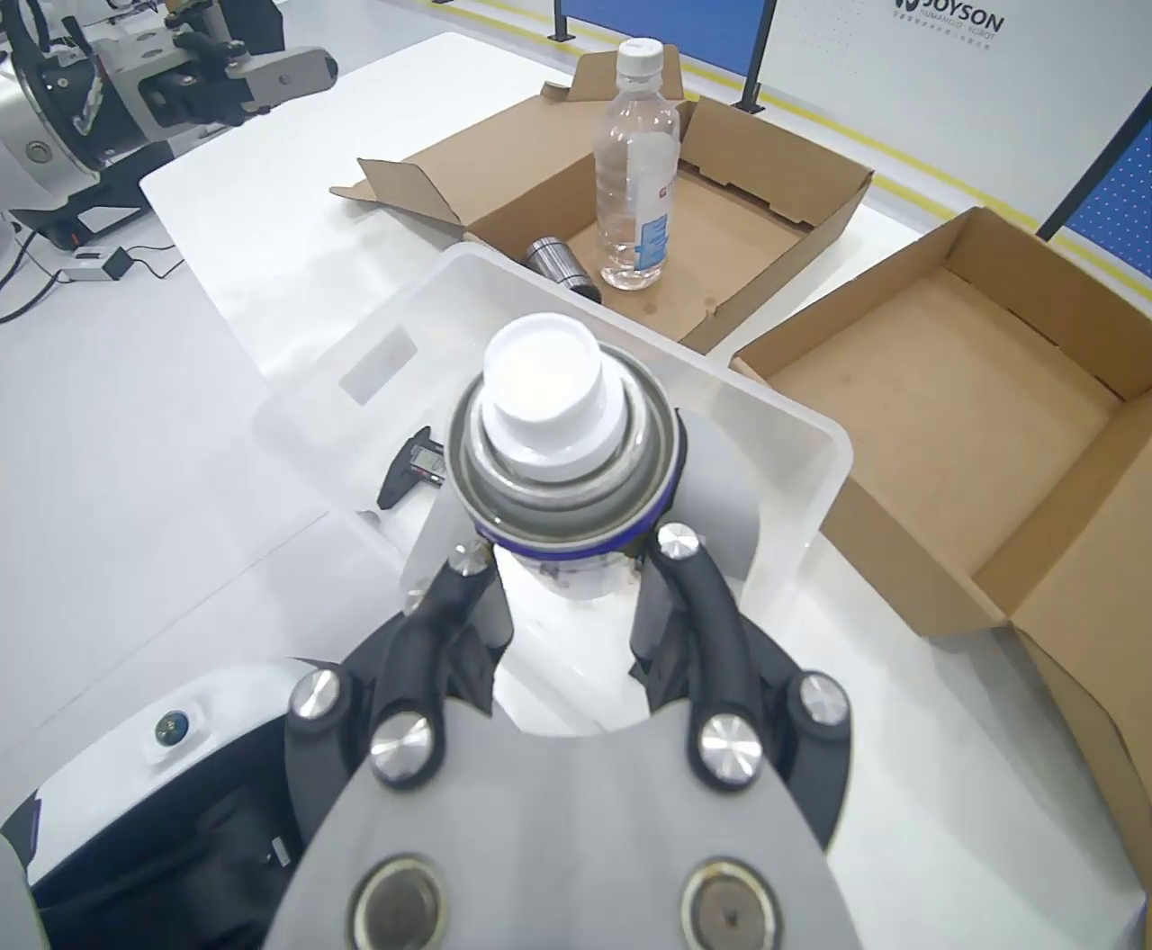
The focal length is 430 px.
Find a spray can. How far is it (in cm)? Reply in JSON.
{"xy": [557, 449], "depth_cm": 6.8}
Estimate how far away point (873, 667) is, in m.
0.26
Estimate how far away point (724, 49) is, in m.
2.01
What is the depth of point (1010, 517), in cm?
29.2
